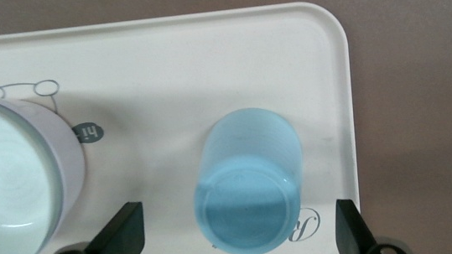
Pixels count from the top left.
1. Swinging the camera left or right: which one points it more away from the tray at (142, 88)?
right
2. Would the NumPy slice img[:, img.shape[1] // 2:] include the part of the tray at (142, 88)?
no
